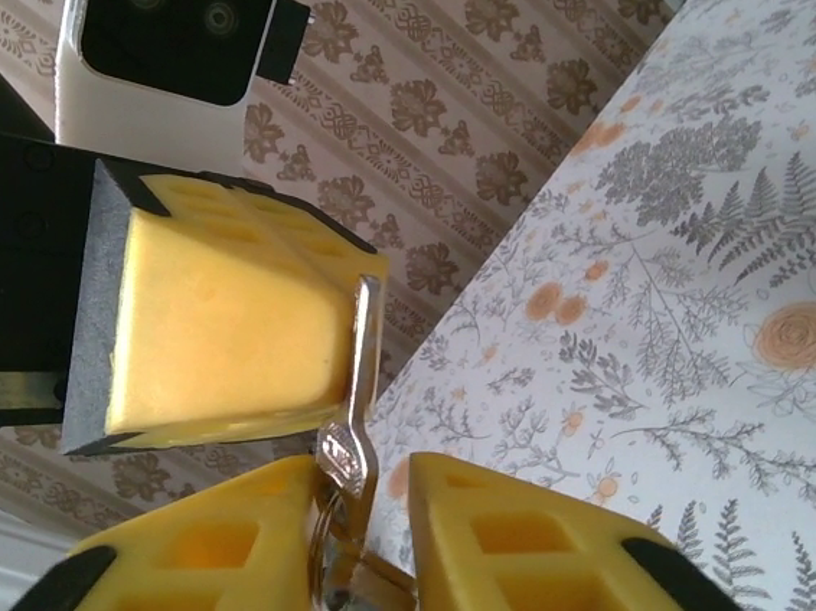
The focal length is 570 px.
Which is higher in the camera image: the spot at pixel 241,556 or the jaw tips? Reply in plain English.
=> The jaw tips are higher in the camera image.
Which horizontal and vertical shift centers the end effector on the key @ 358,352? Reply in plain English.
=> The sideways and vertical offset from the gripper's axis to the key @ 358,352 is 0.00 metres left and 0.03 metres up.
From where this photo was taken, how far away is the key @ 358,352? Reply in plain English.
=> The key @ 358,352 has a depth from the camera of 0.08 metres.
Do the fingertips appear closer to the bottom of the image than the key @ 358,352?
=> Yes.
